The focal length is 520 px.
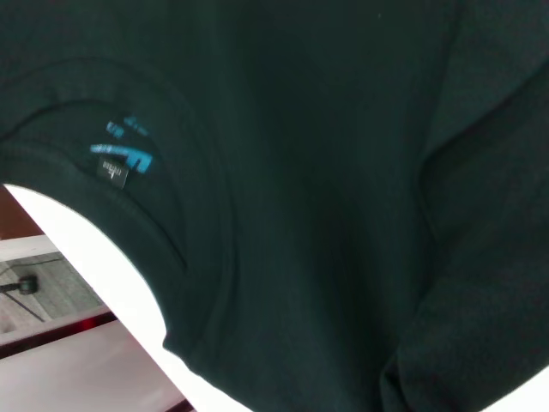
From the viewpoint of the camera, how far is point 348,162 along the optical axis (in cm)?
22.3

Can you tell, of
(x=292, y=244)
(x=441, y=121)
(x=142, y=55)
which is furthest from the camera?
(x=142, y=55)

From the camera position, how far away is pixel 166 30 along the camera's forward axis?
0.873 ft

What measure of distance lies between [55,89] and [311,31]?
0.162 m

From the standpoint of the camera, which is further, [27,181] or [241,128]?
[27,181]

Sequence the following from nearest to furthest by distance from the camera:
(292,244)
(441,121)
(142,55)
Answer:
1. (441,121)
2. (292,244)
3. (142,55)

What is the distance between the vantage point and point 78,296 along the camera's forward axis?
1.230m

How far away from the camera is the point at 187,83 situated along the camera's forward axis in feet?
0.862

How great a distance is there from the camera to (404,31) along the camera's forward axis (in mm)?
208

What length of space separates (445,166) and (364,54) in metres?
0.057

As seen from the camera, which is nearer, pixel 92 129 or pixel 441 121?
pixel 441 121

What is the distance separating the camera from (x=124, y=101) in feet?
0.914

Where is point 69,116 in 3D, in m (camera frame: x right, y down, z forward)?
(-0.122, -0.052, 0.303)

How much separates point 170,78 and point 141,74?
0.019 m

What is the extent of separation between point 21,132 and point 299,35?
7.61 inches

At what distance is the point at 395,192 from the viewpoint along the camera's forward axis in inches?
8.47

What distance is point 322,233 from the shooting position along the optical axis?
0.766 feet

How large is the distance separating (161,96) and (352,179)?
111 mm

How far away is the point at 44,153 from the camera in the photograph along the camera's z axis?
12.09 inches

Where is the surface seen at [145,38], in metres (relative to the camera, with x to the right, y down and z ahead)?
(-0.070, -0.088, 0.273)

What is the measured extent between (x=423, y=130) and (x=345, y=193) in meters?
0.042

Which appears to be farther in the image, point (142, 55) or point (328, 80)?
point (142, 55)

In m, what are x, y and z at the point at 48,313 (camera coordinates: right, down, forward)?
(-0.567, 0.262, 1.286)
